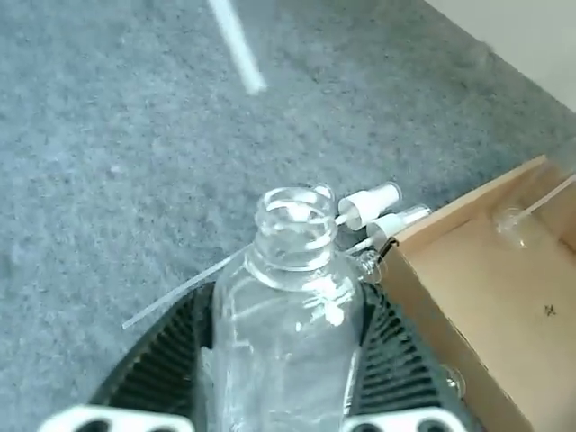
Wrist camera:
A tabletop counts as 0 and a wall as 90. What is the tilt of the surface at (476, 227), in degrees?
Around 2°.

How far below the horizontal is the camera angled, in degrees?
Around 56°.

